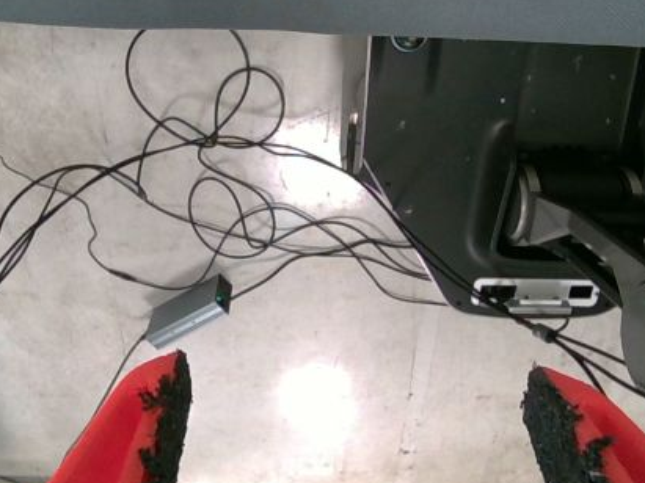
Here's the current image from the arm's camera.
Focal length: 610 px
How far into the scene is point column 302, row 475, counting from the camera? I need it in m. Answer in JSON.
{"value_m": 1.88}
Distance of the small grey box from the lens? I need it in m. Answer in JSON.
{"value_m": 1.35}
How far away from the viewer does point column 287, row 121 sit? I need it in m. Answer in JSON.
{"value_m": 1.18}
